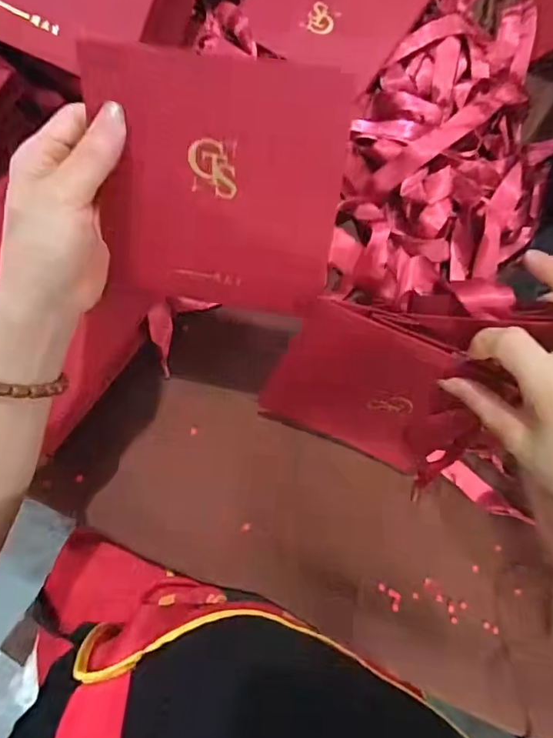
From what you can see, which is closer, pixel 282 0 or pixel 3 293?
pixel 3 293

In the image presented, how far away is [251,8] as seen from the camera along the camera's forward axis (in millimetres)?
414

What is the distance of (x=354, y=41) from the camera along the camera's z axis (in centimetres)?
42.7

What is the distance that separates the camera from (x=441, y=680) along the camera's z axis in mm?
397

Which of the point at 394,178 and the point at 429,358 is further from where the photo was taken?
the point at 394,178

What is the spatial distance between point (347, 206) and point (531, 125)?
20.5 centimetres

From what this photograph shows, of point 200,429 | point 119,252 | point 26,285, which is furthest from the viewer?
point 200,429

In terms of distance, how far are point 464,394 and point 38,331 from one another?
25.0 cm

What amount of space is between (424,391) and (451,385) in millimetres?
25

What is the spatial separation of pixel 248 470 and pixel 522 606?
0.858 feet

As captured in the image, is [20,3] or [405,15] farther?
[405,15]

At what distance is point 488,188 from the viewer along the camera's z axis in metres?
0.406

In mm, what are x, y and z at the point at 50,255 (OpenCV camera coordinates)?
(-116, -58, 248)

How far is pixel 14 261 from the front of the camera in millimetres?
248

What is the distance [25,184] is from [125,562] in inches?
12.77

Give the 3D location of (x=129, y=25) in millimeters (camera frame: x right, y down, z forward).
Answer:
(-101, -236, 327)

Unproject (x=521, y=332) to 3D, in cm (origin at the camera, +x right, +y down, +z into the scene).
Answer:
(12.8, -1.9, 25.5)

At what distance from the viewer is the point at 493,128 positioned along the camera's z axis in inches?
17.29

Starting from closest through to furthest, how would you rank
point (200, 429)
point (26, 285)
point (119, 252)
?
point (26, 285), point (119, 252), point (200, 429)

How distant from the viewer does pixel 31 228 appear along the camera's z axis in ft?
0.801

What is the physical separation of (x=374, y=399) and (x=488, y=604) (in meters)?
0.210

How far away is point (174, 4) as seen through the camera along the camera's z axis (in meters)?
0.363

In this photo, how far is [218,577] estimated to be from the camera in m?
0.456
